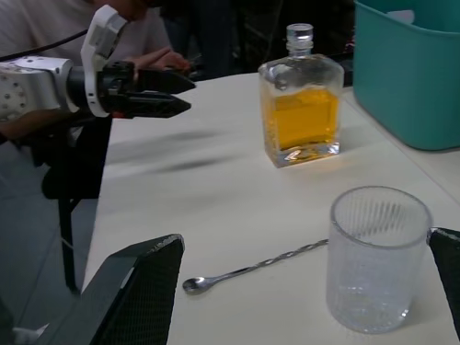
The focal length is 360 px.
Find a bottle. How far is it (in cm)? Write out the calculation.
Position in the image: (302, 83)
Edges: (298, 24), (306, 160)
Span in the image = sqrt((306 - 298)**2 + (160 - 24)**2) = 136 px
True span ~ 15.7 cm
Depth = focal length * true span / span in the image = 360 * 15.7 / 136 = 41.6 cm
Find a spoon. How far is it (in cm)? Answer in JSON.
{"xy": [195, 285], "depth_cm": 31.4}
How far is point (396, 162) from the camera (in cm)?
46.2
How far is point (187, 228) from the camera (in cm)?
37.9
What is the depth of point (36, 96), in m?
0.409
